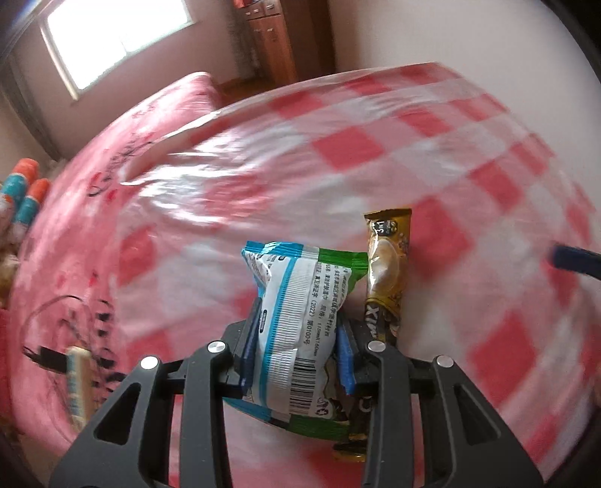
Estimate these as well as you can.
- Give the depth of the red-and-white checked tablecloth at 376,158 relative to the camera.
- 19.4 cm
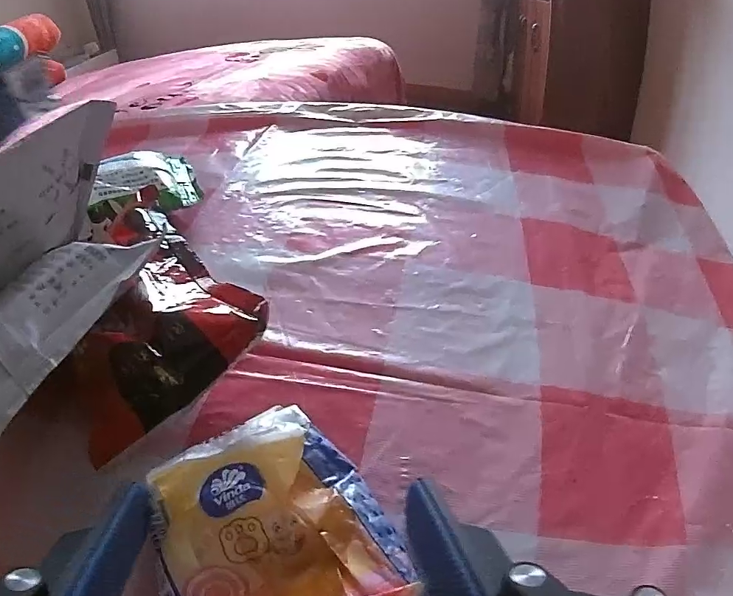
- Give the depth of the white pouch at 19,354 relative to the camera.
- 9.3 cm
